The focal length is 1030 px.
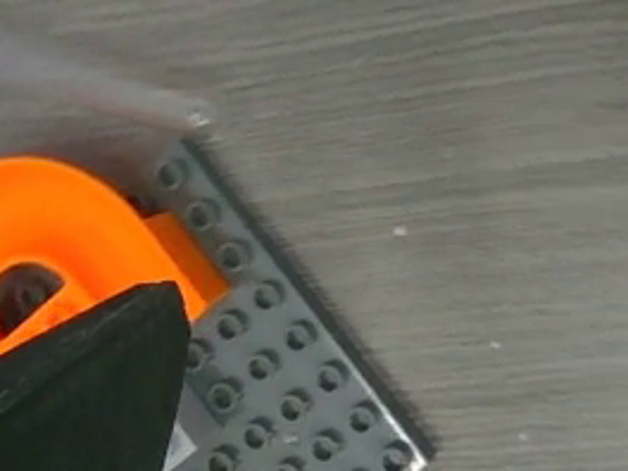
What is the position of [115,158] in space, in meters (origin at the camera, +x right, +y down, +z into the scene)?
(-0.061, -0.025, 0.344)

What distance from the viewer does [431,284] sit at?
31.7cm

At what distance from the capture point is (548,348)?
0.31 meters

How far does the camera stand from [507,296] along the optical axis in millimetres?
309

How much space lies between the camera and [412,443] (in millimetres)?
320

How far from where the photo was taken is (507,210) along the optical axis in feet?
1.00

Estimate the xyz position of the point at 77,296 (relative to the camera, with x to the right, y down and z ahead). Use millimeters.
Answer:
(-69, 18, 326)

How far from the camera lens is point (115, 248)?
1.047 ft

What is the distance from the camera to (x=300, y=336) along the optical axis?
0.33m

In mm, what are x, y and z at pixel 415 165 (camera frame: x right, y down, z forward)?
(32, -21, 313)

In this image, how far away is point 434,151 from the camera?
310 millimetres

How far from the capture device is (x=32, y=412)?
0.356 feet

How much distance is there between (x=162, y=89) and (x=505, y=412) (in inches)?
5.82

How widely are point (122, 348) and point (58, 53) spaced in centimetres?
23.3

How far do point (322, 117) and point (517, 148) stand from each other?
0.202 feet

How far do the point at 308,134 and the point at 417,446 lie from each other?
0.10 m
